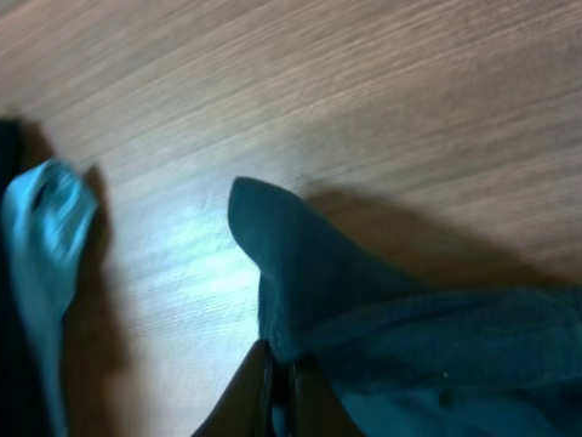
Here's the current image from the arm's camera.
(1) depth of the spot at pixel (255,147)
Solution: 23.3 cm
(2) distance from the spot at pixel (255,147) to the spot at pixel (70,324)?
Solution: 18.3 cm
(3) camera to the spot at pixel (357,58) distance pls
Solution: 21.5 cm
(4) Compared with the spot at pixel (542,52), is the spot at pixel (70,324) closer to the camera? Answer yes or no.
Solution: no
